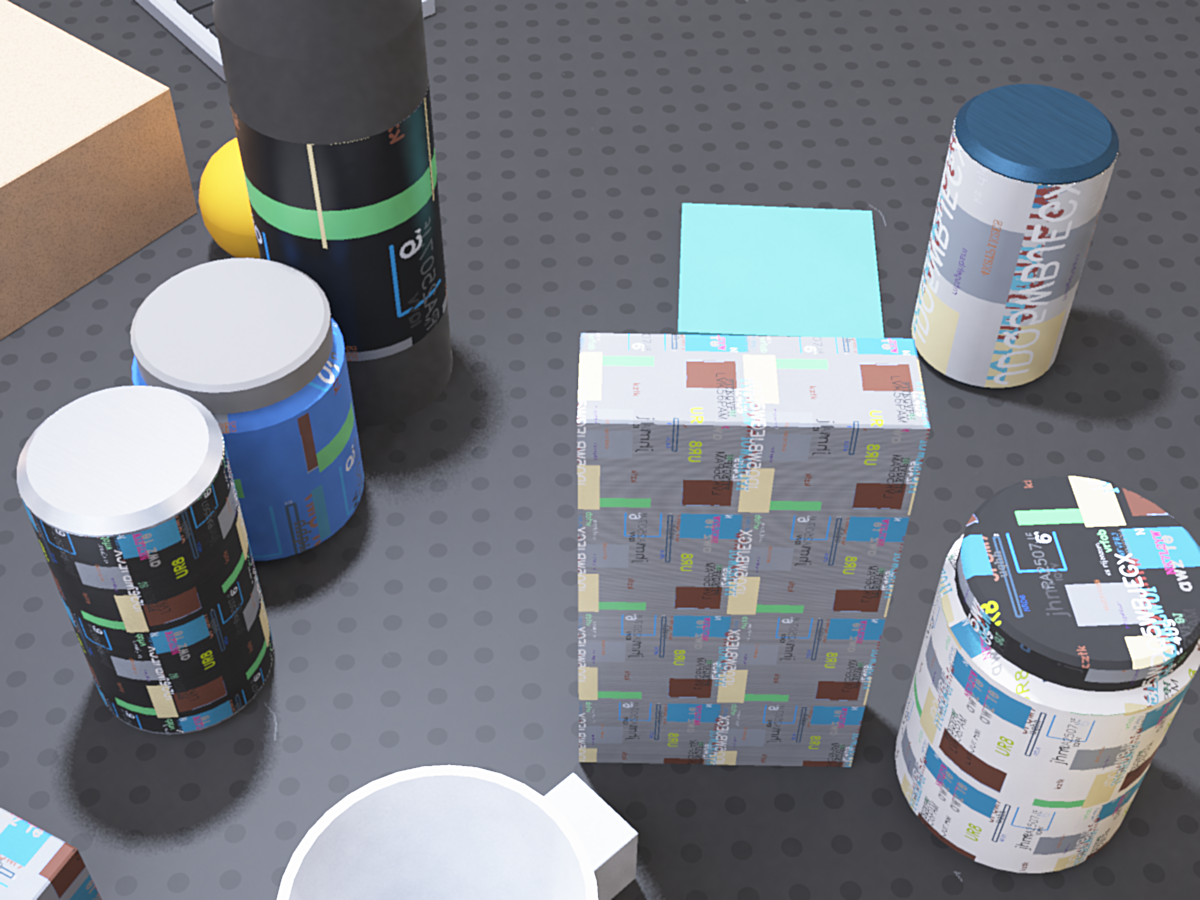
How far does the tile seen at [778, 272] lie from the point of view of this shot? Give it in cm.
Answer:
74.8
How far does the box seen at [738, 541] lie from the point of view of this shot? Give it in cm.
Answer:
47.6
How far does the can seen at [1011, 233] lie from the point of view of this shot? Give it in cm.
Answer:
63.4
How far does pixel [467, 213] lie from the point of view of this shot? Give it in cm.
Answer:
78.5
